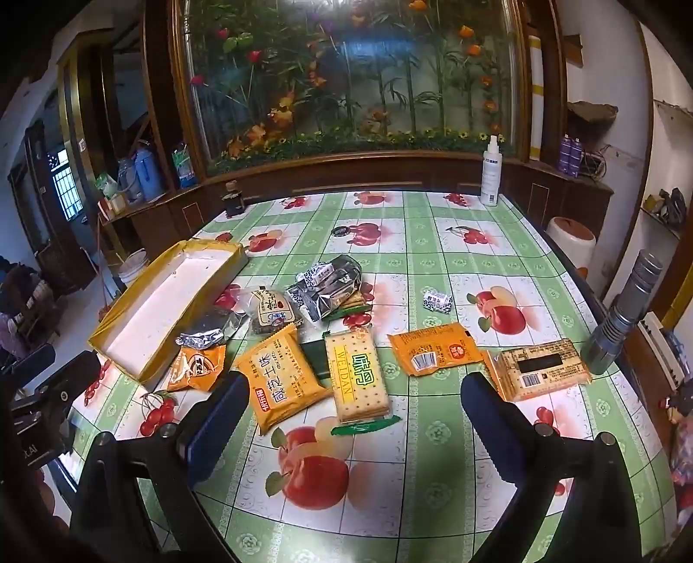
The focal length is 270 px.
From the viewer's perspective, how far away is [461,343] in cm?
26.2

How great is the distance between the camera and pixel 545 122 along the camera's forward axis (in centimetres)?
96.1

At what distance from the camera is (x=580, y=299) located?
28.9cm

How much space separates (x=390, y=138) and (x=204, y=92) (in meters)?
1.091

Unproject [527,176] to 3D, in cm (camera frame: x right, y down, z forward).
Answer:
(90.9, -63.7, 107.1)

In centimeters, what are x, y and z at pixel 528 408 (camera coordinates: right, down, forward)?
(17.1, 10.8, 20.4)

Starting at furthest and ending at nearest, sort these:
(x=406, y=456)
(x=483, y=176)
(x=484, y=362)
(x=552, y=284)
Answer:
(x=483, y=176) → (x=552, y=284) → (x=484, y=362) → (x=406, y=456)

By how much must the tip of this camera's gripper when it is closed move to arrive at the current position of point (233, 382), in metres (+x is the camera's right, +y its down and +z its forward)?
(-0.048, -0.004, -0.036)

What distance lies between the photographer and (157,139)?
1.057 m

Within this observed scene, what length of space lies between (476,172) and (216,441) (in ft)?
4.701

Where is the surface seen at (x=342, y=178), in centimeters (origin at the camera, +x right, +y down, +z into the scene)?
(-5.5, -59.7, 124.0)

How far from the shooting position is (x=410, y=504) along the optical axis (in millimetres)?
160

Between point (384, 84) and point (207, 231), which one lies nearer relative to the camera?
point (207, 231)

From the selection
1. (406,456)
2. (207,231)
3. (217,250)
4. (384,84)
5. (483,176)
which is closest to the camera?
(406,456)

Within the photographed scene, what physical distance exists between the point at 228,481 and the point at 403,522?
0.508ft

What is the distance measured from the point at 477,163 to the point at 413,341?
4.051 ft

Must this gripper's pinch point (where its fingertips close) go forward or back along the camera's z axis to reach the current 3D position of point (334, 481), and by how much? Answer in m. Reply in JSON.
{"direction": "forward", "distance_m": 0.053}

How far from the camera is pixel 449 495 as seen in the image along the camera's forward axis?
16.0cm

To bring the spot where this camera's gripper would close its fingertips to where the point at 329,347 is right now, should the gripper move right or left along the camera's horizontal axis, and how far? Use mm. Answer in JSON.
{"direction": "left", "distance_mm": 25}

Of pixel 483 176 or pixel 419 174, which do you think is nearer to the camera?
pixel 483 176

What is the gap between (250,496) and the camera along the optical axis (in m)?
0.170

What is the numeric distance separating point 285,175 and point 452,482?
1.399 m

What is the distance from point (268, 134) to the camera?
3.747ft

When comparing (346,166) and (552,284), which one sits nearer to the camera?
(552,284)

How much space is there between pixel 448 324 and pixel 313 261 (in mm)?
236

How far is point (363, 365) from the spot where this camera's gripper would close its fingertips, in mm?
114

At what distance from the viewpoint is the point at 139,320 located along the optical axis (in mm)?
356
